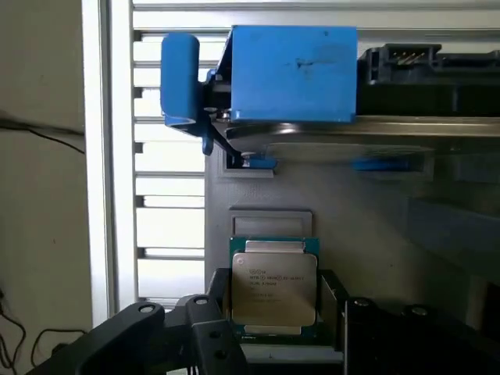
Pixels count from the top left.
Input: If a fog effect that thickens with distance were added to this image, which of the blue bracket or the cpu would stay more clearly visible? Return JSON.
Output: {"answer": "the blue bracket"}
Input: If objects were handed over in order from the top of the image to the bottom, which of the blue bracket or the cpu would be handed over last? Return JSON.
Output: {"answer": "the cpu"}
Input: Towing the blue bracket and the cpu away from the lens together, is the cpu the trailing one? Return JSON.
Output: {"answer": "no"}
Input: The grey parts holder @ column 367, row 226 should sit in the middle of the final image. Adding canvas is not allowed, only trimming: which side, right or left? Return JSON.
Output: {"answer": "left"}
